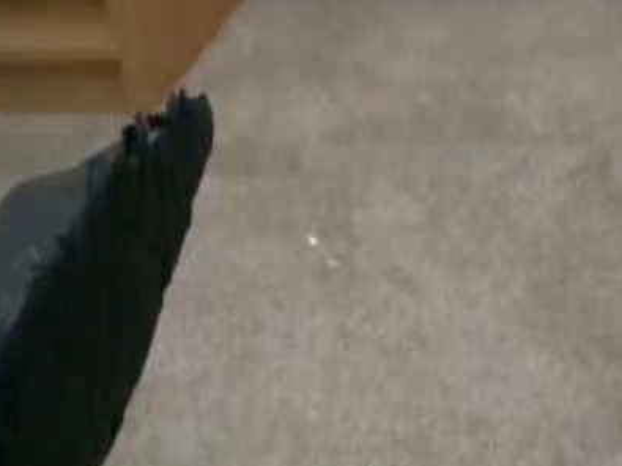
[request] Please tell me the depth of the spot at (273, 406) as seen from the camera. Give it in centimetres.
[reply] It's 56.5 cm away.
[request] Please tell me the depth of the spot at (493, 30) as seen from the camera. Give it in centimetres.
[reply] It's 88.2 cm away.
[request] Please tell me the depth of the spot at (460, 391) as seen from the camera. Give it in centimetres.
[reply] It's 53.2 cm away.
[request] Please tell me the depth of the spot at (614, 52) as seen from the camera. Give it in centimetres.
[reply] It's 79.3 cm away.
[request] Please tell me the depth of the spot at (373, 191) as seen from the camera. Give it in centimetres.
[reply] It's 71.3 cm away.
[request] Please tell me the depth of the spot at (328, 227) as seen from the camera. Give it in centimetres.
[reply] It's 69.1 cm away.
